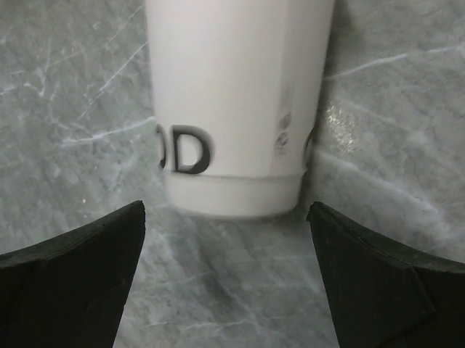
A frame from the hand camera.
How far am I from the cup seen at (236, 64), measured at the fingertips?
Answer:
I estimate 7.4 centimetres.
